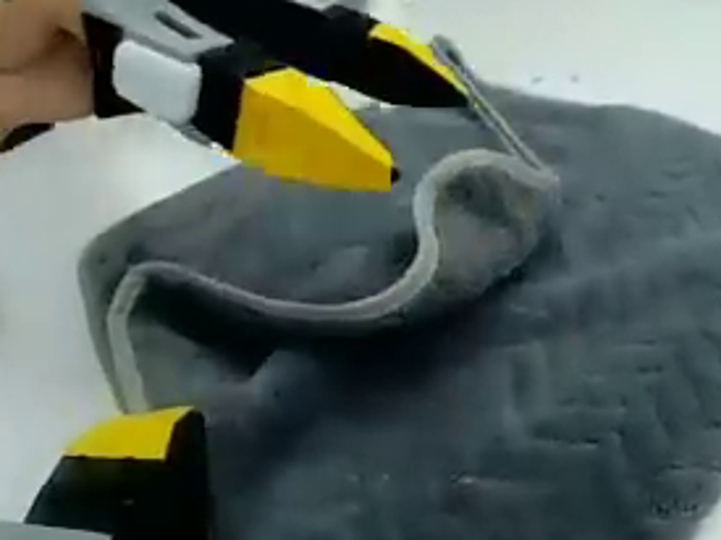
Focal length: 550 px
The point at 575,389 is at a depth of 183 mm.
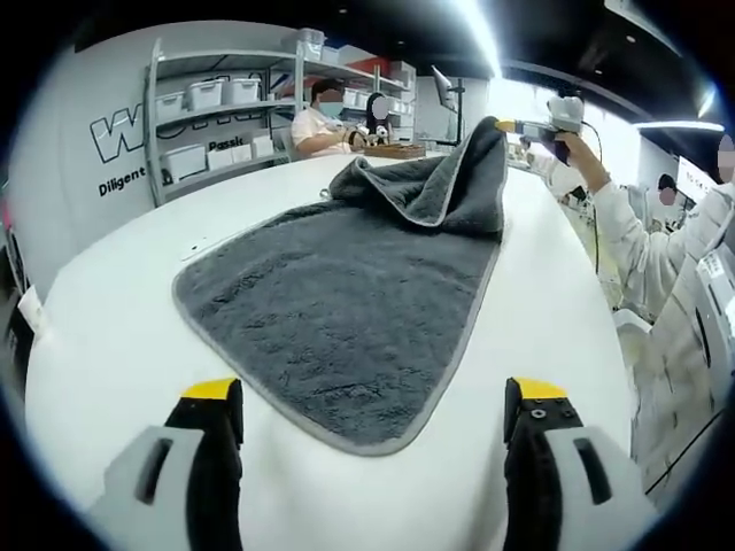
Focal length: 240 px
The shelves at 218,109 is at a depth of 1338 mm.
